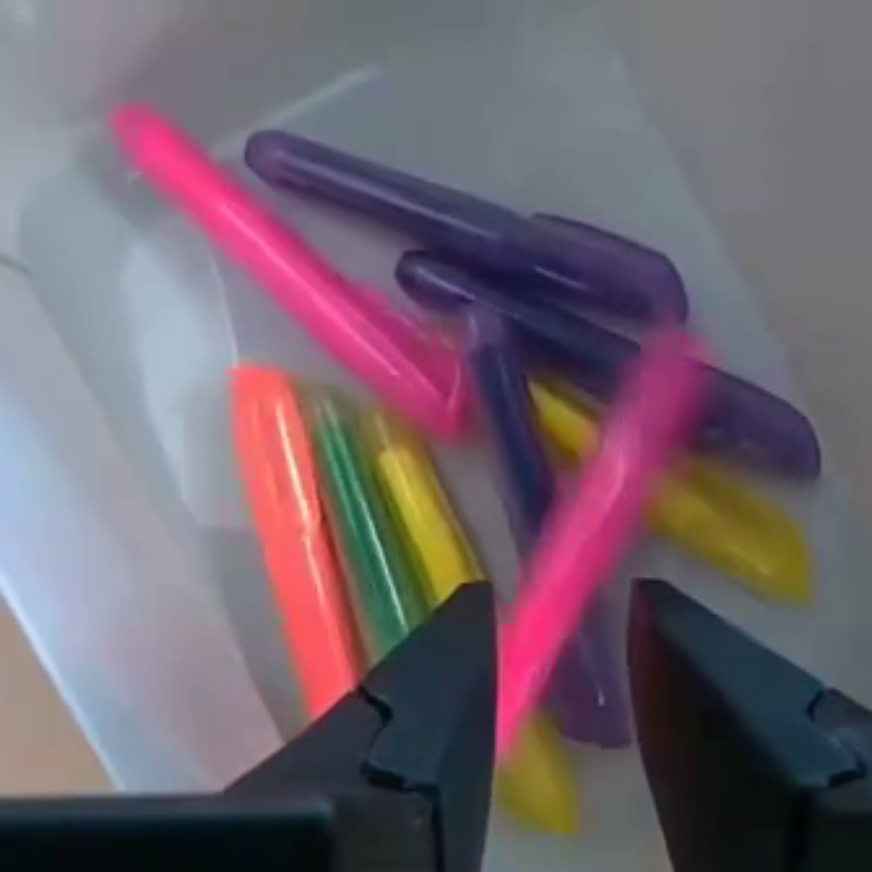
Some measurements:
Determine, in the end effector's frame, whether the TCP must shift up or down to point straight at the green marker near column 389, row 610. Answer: down
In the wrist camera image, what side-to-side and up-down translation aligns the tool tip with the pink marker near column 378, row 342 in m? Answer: 0.031 to the left, then 0.023 up
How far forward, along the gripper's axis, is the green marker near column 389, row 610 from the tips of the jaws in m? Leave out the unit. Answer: 0.040
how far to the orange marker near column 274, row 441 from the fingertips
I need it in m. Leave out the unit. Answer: 0.071
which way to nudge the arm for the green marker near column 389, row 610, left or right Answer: left
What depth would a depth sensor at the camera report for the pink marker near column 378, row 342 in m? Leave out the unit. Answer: 0.153
